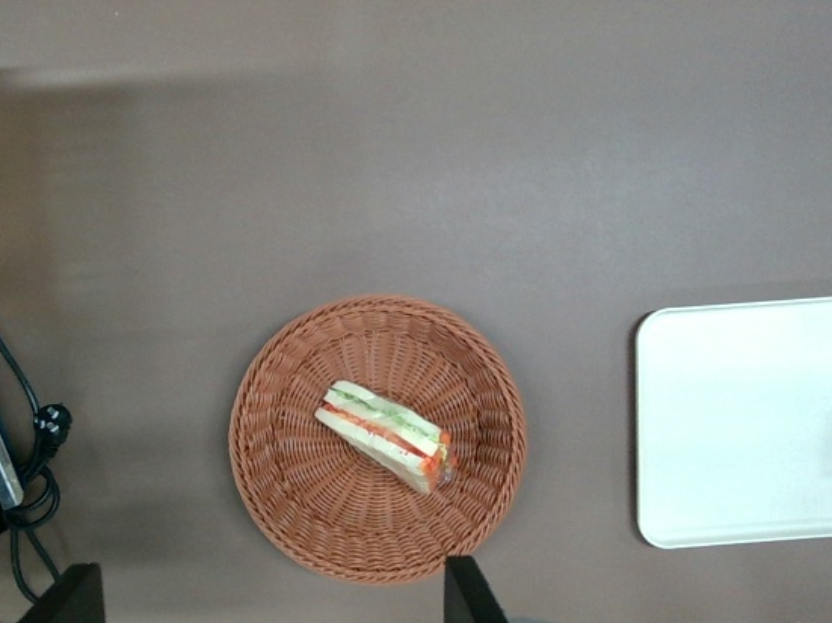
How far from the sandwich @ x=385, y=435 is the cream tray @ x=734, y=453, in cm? 40.5 cm.
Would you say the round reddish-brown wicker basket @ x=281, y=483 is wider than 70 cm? No.
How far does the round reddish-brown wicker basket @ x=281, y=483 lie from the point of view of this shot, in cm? 62.3 cm.
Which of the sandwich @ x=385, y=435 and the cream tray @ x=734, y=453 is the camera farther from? The cream tray.
